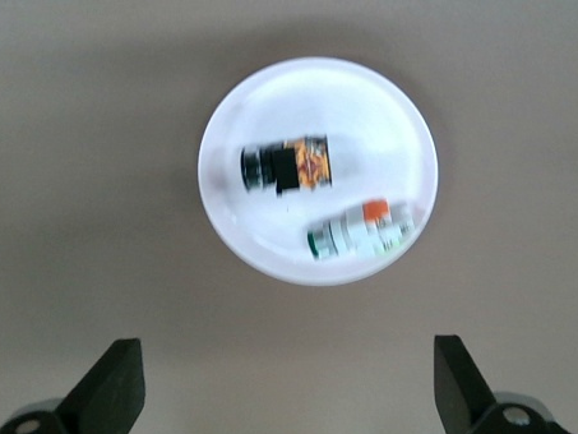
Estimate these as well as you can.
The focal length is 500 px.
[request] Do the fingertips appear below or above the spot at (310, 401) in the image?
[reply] above
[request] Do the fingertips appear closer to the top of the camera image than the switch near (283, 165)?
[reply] no
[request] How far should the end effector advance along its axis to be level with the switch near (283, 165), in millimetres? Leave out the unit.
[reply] 209
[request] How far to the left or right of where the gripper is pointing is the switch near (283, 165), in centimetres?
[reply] left 1.4
